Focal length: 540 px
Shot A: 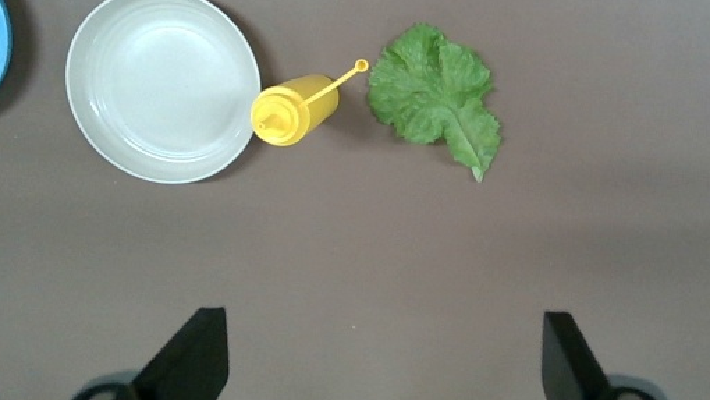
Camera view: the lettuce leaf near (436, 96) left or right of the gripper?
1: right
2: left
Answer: 1
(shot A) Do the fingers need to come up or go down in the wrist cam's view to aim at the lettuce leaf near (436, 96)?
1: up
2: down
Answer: 1
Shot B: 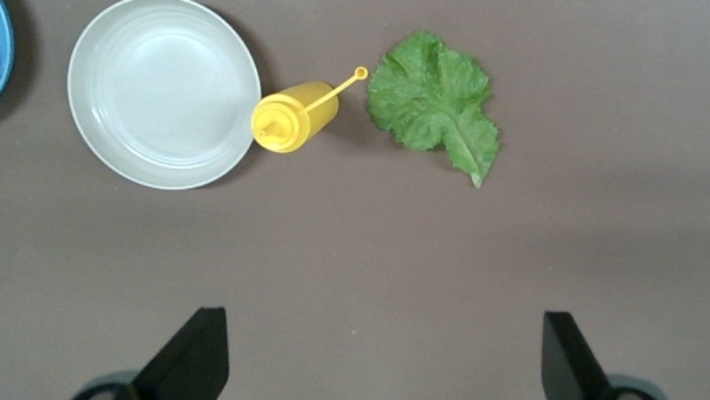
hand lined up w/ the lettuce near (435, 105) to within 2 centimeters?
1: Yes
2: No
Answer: 2
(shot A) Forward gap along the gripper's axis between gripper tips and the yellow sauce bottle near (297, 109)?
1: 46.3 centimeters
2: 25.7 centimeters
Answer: 2
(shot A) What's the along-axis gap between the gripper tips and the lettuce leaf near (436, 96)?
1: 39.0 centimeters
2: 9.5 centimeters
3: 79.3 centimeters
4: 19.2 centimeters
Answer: 1
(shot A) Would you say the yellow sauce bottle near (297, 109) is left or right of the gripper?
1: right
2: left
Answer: 2
